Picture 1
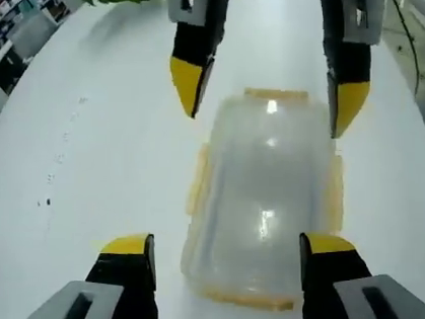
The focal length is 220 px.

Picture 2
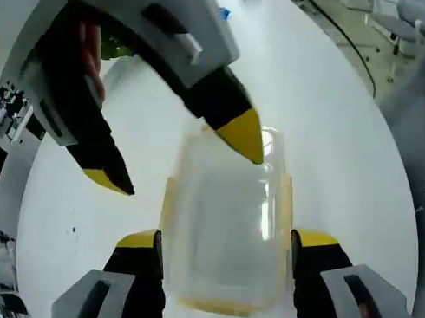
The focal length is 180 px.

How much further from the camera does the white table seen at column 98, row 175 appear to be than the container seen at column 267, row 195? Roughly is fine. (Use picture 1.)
6 cm
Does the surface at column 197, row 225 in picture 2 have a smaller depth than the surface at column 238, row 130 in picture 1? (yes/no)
Yes
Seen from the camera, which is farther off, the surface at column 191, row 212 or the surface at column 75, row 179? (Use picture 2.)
The surface at column 75, row 179
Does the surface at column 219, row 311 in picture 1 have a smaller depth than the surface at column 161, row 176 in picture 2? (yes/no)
Yes
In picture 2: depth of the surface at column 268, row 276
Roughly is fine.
17 cm
